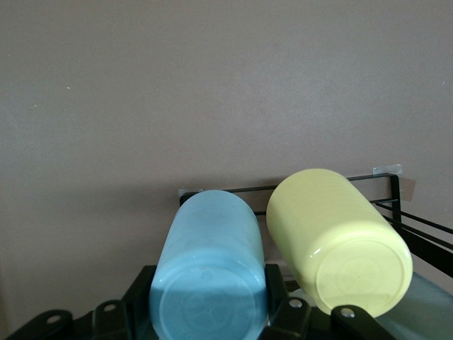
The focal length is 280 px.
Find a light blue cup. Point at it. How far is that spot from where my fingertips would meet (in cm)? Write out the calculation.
Where the fingertips would meet: at (211, 276), depth ≈ 16.4 cm
Light blue cup: at (208, 292), depth ≈ 12.2 cm
Ahead = object depth − fingertip depth = 12.2 − 16.4 = -4.2 cm
Right of the fingertips ≈ 0.1 cm
Down from the fingertips ≈ -0.9 cm
Total distance = √(ahead² + right² + down²) = √((-4.2)² + 0.1² + (-0.9)²) = 4.3 cm
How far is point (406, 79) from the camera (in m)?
0.286
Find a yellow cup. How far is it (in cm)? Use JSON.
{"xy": [345, 255], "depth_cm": 13.5}
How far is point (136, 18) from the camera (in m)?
0.279
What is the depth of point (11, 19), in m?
0.280
